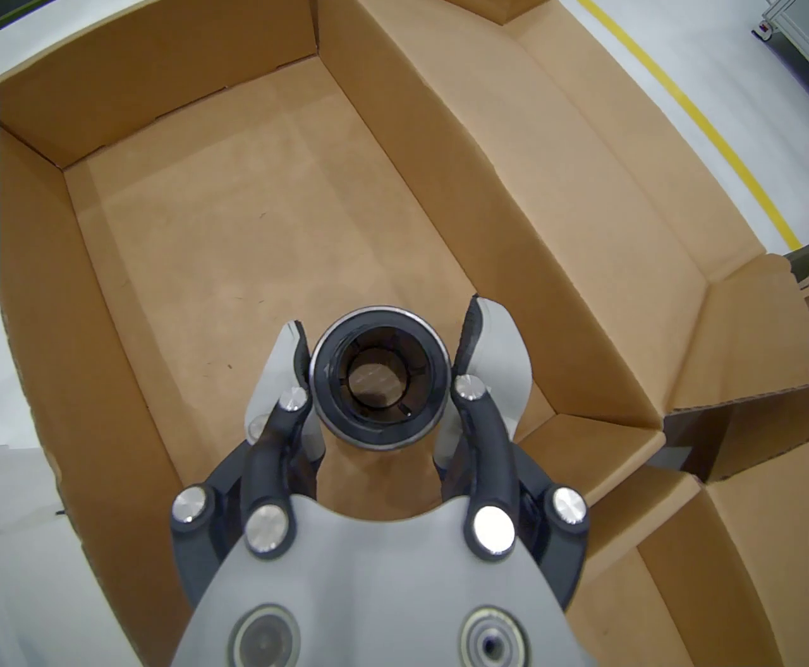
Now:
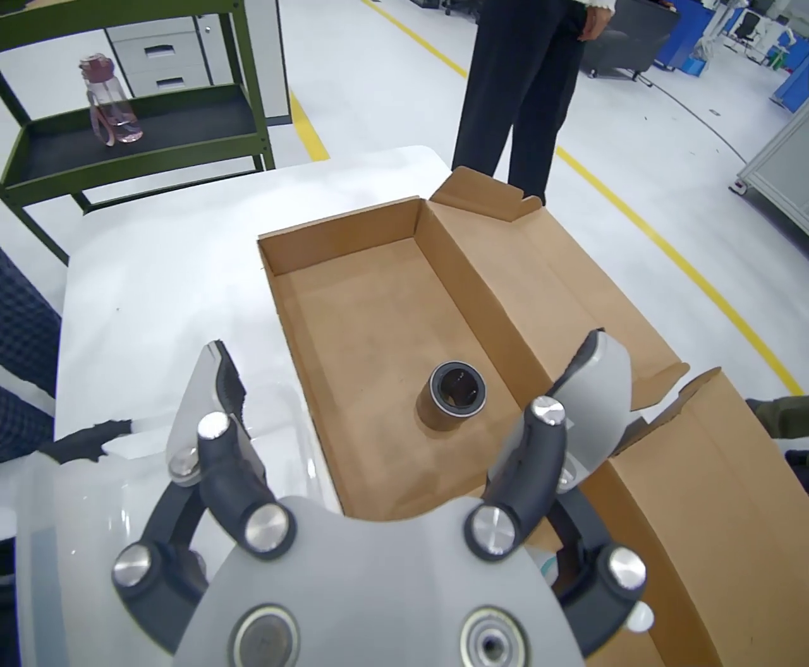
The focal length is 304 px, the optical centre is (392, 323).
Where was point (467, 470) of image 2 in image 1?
[429, 485]
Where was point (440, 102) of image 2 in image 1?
out of view
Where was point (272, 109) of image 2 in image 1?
out of view
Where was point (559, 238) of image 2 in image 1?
[582, 49]
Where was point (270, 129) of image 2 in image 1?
out of view
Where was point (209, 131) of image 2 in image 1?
out of view
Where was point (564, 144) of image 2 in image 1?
out of view
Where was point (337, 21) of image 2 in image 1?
out of view
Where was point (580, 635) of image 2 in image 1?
on the gripper
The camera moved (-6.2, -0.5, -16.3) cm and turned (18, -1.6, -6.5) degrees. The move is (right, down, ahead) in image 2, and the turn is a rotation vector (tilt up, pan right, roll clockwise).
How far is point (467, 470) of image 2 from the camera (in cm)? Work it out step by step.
In image 1: (429, 485)
Lens distortion: small
Corrected for the turn = (429, 485) rotated by (-18, 1.6, 6.5) degrees = (419, 644)
Disparity in y = 644 - 470 = 174 px
Pixels from centre = 644 - 323 = 321 px
Depth = (focal length * move down - pixels from centre * move ahead) / disparity = (304 * (-0.5) - 321 * (-16.3)) / 174 = (-152 - (-5232.3)) / 174 = 5080.3 / 174 = 29.2 cm
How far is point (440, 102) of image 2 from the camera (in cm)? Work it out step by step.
In image 1: out of view, so can't triangulate
Depth by eye: about 195.8 cm
